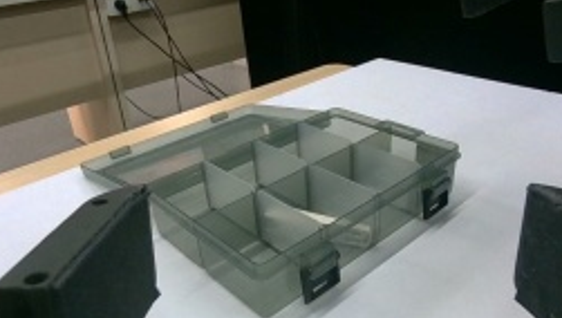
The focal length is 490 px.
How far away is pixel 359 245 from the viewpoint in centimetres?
30.6

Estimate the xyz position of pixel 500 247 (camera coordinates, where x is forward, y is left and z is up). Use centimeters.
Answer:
(30.3, -14.0, -5.6)

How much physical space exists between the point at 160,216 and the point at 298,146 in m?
0.139

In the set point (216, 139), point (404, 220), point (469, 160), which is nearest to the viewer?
point (404, 220)

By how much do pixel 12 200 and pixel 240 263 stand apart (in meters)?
0.307

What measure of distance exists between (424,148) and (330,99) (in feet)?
0.773

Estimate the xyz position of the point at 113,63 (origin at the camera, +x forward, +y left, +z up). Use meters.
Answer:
(1.312, 0.444, 0.252)

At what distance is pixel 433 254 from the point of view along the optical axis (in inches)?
12.12

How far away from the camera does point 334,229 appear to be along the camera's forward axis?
0.278 meters

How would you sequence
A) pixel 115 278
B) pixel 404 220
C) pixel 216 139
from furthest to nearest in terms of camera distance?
1. pixel 216 139
2. pixel 404 220
3. pixel 115 278

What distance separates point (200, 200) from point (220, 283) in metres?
0.086

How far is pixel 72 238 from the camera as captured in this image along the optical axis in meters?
0.073

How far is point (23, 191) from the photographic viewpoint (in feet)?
1.594

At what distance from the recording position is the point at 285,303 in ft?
0.934

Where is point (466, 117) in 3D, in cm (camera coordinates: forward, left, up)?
(48.9, -18.9, 4.2)

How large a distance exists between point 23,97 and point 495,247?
3.949 ft

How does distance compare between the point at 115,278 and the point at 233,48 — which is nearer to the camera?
the point at 115,278

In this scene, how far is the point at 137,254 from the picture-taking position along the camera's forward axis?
0.289 feet

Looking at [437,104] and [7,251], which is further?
[437,104]

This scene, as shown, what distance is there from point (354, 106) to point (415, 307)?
32.2cm

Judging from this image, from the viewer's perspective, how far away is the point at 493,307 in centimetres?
26.1

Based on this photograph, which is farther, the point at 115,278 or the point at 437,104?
the point at 437,104

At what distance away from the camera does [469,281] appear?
0.281 meters
